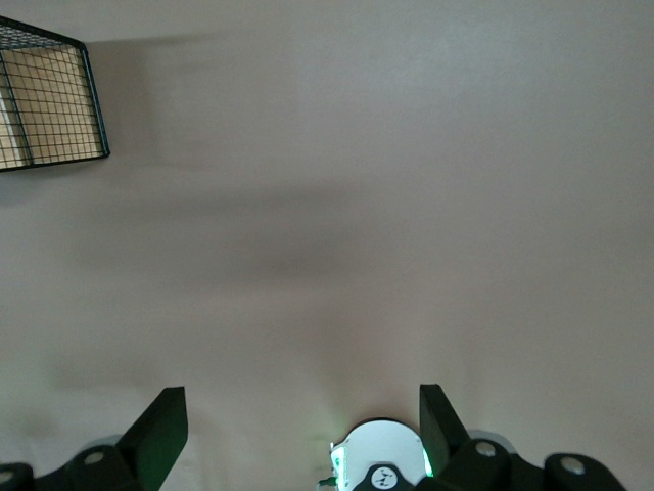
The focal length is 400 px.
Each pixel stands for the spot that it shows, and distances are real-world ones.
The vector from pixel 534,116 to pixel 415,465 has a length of 55.9 centimetres.
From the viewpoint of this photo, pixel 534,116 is 52.6 centimetres away.
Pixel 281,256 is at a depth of 62.2 centimetres.
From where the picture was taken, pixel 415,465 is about 63.8 centimetres away.
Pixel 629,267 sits 57.6 centimetres from the camera.
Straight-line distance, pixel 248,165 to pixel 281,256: 14.7 centimetres.
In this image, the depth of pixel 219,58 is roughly 54.1 centimetres.
